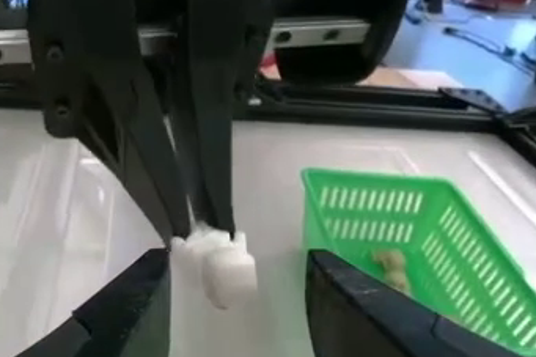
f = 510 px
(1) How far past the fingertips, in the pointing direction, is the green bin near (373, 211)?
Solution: The green bin near (373, 211) is 0.246 meters ahead.
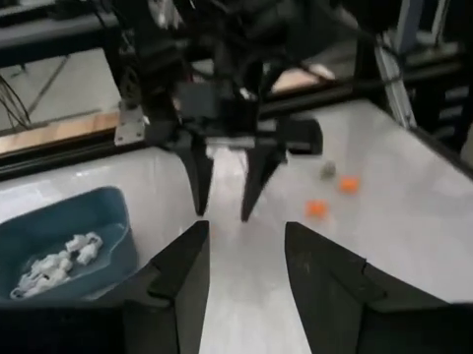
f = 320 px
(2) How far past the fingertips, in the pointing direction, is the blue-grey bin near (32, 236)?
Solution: The blue-grey bin near (32, 236) is 0.230 meters ahead.
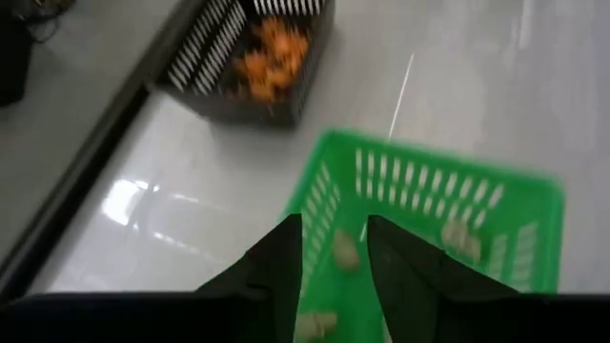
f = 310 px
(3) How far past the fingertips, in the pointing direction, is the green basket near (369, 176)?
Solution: The green basket near (369, 176) is 0.067 meters ahead.
